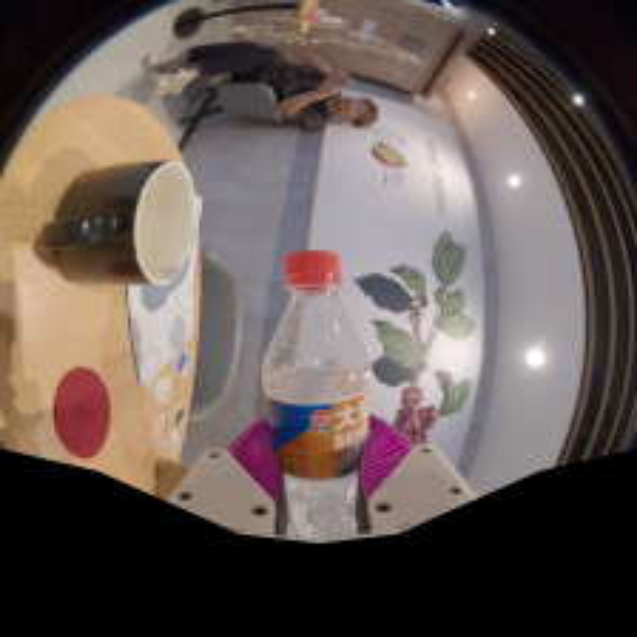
Determine whether pixel (228, 206) is positioned farther from the camera than pixel (183, 223). (yes/no)
Yes.
How far does pixel (391, 263) lie from the point of view of this shot? No need to be exact.
4 ft.
the depth at pixel (209, 354)? No need to be exact.
3 ft.
How far from pixel (482, 416) is pixel (391, 263)? No need to be exact.
4 ft.
Estimate the camera's range to pixel (450, 254). No need to be exact.
4 ft.
Depth of pixel (405, 402) from the viewer? No need to be exact.
4 ft.
In this picture, how far from the camera is pixel (482, 416)? No need to be exact.
4 ft.
Pixel (183, 223) from pixel (450, 254), distance? No need to be exact.
5 ft.
